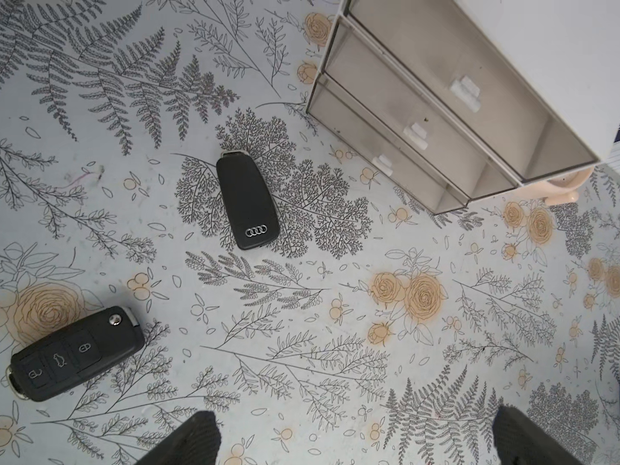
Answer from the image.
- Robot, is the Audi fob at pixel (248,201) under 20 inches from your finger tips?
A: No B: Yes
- B
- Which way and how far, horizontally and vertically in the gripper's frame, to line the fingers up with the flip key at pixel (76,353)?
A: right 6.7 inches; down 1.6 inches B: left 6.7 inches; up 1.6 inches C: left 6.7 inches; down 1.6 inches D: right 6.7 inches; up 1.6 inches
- C
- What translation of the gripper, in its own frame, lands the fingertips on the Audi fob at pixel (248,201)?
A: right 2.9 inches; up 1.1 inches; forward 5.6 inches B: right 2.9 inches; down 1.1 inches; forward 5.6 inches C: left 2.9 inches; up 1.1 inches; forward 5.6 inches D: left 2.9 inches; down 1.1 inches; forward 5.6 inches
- C
